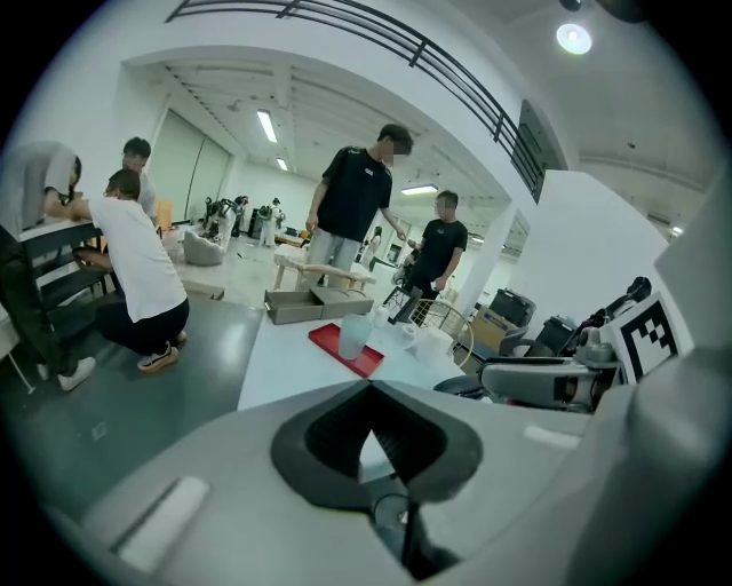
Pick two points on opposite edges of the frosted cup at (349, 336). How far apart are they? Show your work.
Actual size ≈ 6.5 cm
Edge pixels: (340, 335), (367, 339)
Size in pixels = √((367 - 340)² + (339 - 335)²) = 27 px
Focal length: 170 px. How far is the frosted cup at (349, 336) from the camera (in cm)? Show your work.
Distance = focal length × actual size / size in pixels = 170 × 6.5 / 27 = 40.9 cm
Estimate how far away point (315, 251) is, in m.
1.243
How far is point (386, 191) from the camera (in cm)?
120.7
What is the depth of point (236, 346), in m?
1.047
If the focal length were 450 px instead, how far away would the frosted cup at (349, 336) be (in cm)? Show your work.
Distance = focal length × actual size / size in pixels = 450 × 6.5 / 27 = 108.3 cm
